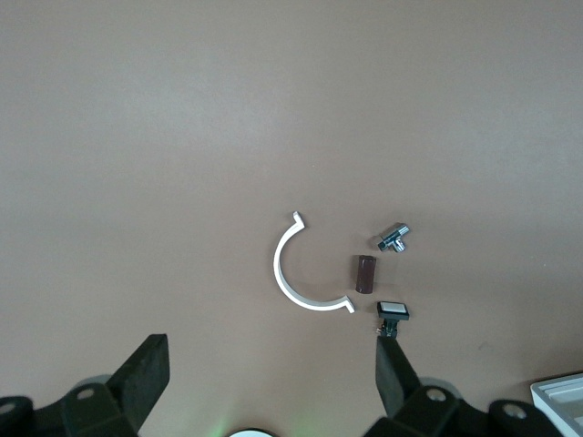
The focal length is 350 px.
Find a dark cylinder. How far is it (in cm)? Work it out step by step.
Location: (367, 263)
Edges: (363, 293), (367, 256)
Apparent span = sqrt((367 - 363)^2 + (293 - 256)^2) = 37 px
Actual span: about 6.4 cm
Depth = focal length * actual span / apparent span = 350 * 6.4 / 37 = 60.5 cm
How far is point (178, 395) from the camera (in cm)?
69.1
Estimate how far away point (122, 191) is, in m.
0.623
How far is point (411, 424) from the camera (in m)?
0.088
